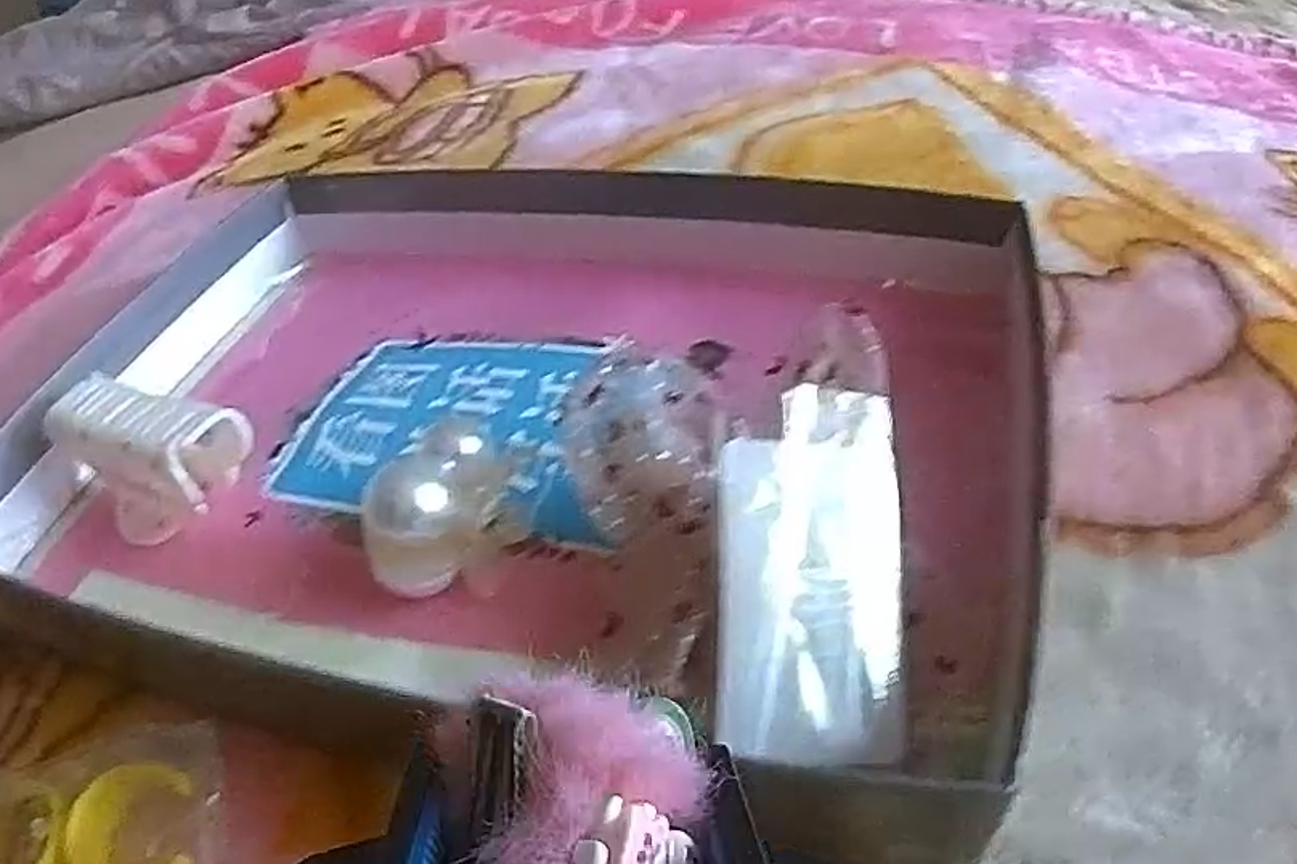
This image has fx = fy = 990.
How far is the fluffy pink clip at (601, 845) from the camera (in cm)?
10.1
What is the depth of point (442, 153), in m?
0.473
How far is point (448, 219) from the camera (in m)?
0.379
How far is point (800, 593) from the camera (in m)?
0.203
